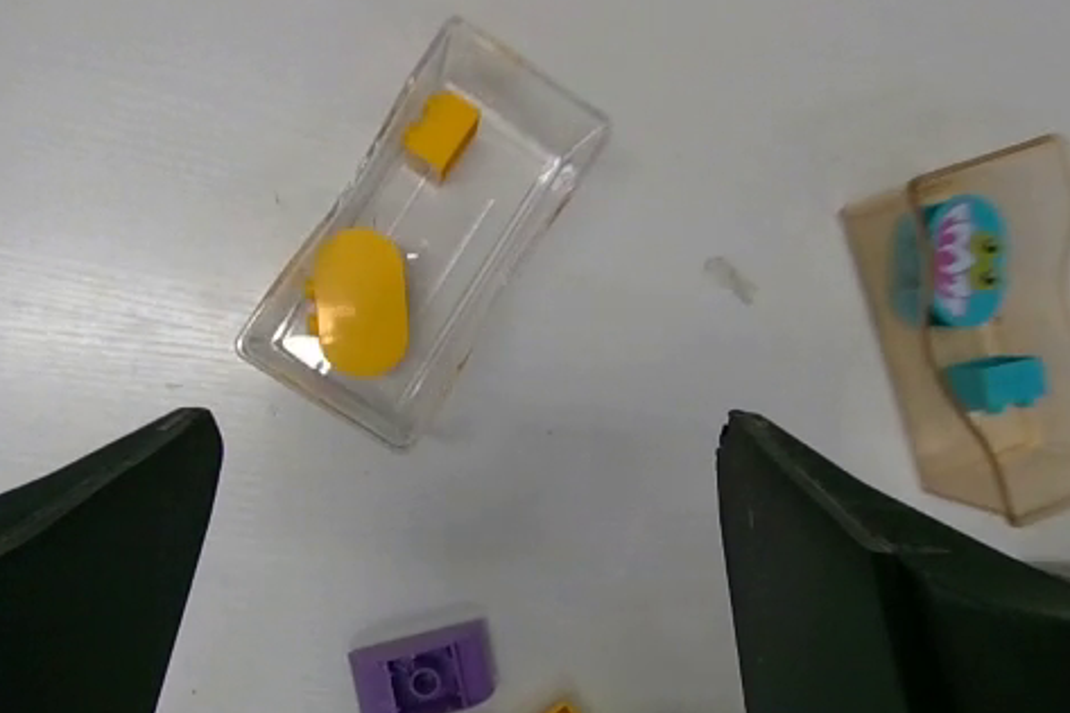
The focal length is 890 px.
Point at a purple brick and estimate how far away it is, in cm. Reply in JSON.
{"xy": [428, 675], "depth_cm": 39.4}
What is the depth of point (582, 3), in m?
0.427
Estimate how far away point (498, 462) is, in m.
0.417
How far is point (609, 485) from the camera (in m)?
0.424
